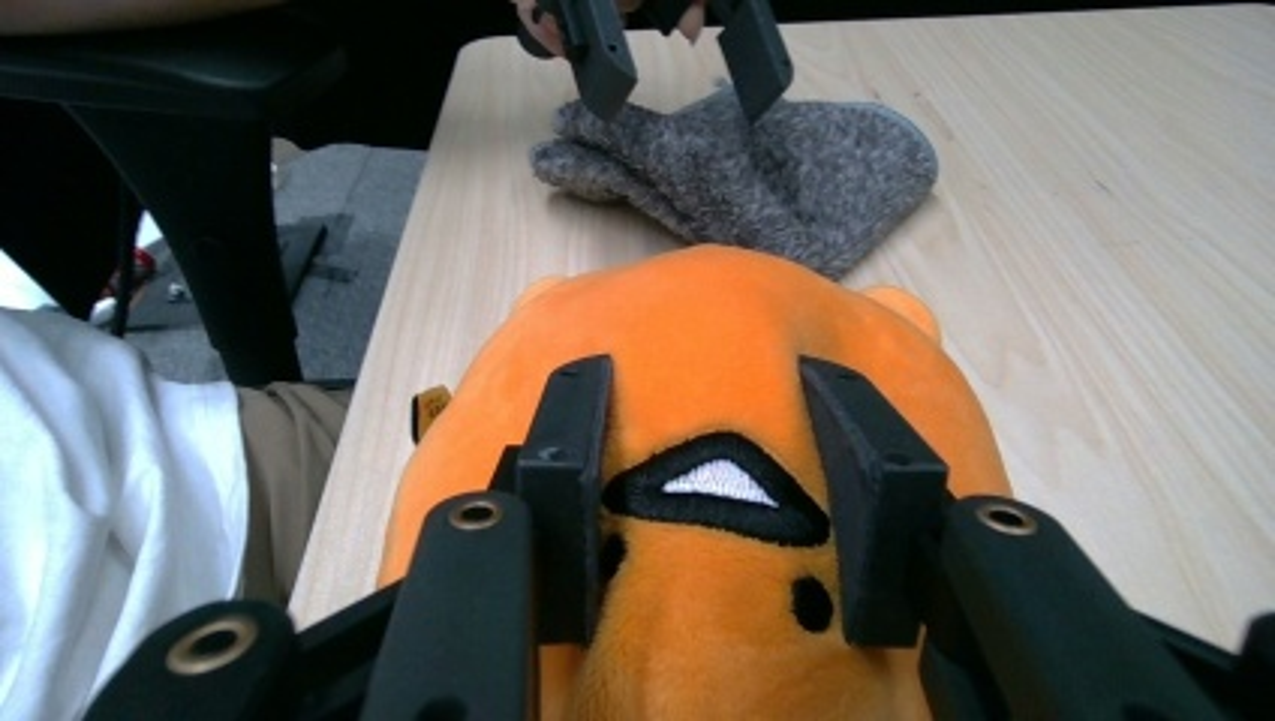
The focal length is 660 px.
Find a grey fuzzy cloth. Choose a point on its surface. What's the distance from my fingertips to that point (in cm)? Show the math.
Where the fingertips would meet: pixel (689, 398), depth ≈ 11.2 cm
Grey fuzzy cloth: pixel (795, 187), depth ≈ 29.1 cm
Ahead = object depth − fingertip depth = 29.1 − 11.2 = 17.9 cm
Right of the fingertips ≈ 6.2 cm
Down from the fingertips ≈ -8.4 cm
Distance = √(ahead² + right² + down²) = √(17.9² + 6.2² + (-8.4)²) = 20.7 cm
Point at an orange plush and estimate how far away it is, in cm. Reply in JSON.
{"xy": [705, 316], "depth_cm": 9.9}
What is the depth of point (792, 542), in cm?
8.0
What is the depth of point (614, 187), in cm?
27.7
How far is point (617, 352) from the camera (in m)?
0.097
